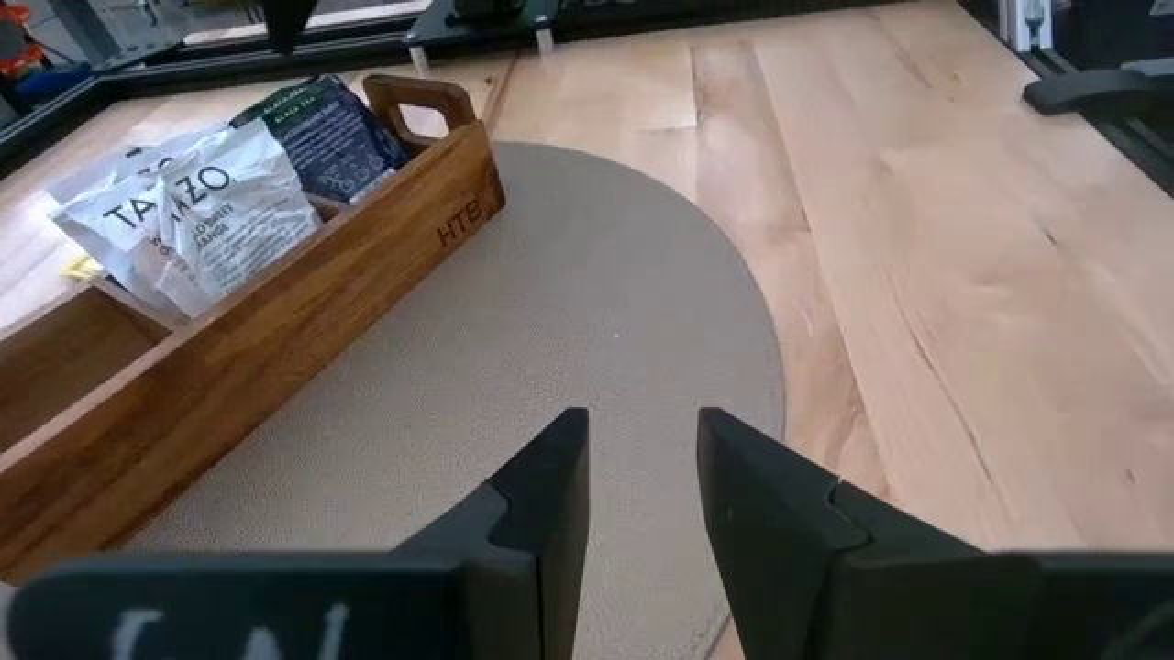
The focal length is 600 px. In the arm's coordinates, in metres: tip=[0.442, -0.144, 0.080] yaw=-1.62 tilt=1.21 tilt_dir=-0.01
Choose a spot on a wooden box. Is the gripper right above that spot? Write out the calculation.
Wooden box: pixel (136, 393)
Going straight down, the gripper lands at: (661, 624)
Offset right in the image ~ -0.158 m
Offset up in the image ~ 0.057 m
Image right, in the arm's axes = (cos(yaw), sin(yaw)) = (cos(-1.62), sin(-1.62)) = (-0.049, -0.999)
Image up, in the arm's axes = (-sin(yaw), cos(yaw)) = (0.999, -0.049)
Move = offset right * image right + offset up * image up = -0.158 * (-0.049, -0.999) + 0.057 * (0.999, -0.049) = (0.065, 0.155) m
Goal = tip + move = (0.442, -0.144) + (0.065, 0.155) = (0.507, 0.011) m
Distance to move = sqrt(0.065**2 + 0.155**2) = 0.168 m
Lined up (within 0.02 m)? 0.168 >= 0.02, so no
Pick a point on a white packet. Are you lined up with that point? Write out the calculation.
White packet: pixel (206, 219)
Going straight down, the gripper lands at: (661, 624)
Offset right in the image ~ -0.155 m
Offset up in the image ~ 0.123 m
Image right, in the arm's axes = (cos(yaw), sin(yaw)) = (cos(-1.62), sin(-1.62)) = (-0.049, -0.999)
Image up, in the arm's axes = (-sin(yaw), cos(yaw)) = (0.999, -0.049)
Move = offset right * image right + offset up * image up = -0.155 * (-0.049, -0.999) + 0.123 * (0.999, -0.049) = (0.130, 0.149) m
Goal = tip + move = (0.442, -0.144) + (0.130, 0.149) = (0.572, 0.005) m
Distance to move = sqrt(0.130**2 + 0.149**2) = 0.198 m
Lined up (within 0.02 m)? 0.198 >= 0.02, so no
